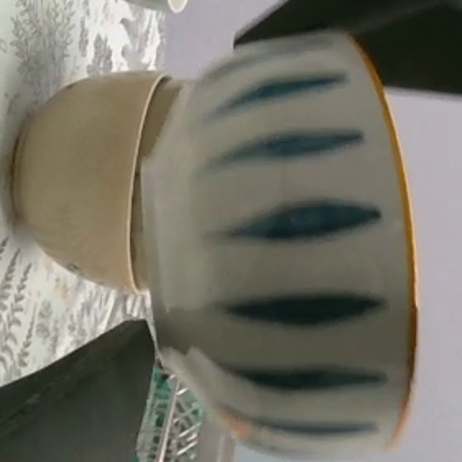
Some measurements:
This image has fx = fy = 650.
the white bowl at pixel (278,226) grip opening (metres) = 0.054
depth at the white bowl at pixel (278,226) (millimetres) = 120
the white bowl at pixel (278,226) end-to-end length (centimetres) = 9.0
